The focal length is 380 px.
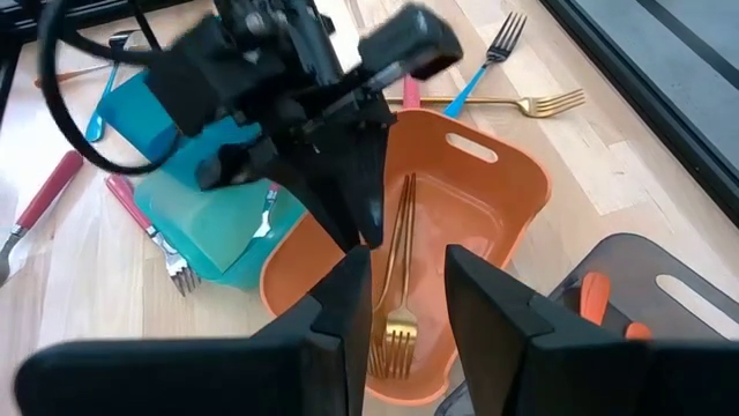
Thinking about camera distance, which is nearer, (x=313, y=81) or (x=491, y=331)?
(x=491, y=331)

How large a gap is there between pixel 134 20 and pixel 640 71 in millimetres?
683

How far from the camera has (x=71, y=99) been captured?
0.490 metres

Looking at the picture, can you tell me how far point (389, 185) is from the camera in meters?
0.371

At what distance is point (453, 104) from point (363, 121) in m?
0.229

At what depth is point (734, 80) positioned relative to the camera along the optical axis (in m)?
1.466

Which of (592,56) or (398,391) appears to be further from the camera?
(592,56)

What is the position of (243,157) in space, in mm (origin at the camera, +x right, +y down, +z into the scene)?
(-79, -32, 239)

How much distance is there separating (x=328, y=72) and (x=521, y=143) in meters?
0.263

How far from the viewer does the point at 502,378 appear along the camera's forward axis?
0.224ft

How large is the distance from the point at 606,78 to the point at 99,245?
1.871ft

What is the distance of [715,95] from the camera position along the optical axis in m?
1.437

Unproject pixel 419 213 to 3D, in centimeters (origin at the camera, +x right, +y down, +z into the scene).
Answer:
(4.9, 0.4, 35.5)

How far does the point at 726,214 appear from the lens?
0.329m

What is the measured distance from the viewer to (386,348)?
28.8cm

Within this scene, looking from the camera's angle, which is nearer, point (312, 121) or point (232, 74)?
point (232, 74)

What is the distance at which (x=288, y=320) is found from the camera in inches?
2.54
